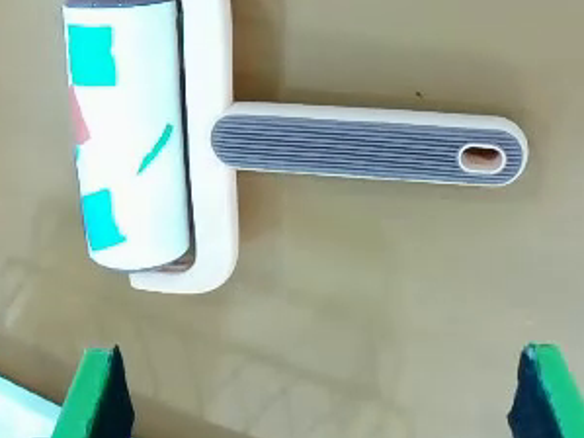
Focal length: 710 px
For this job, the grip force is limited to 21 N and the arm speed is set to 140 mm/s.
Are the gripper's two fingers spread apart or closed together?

Spread apart

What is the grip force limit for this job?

21 N

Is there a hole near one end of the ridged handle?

Yes, there is an oval hole near the end of the handle.

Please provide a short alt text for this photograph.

A lint roller with a grey and white handle lies on a tan surface in front of a gripper with green-edged fingers.

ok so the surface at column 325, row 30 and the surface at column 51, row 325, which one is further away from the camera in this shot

The surface at column 51, row 325

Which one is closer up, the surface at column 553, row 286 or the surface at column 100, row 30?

The surface at column 100, row 30

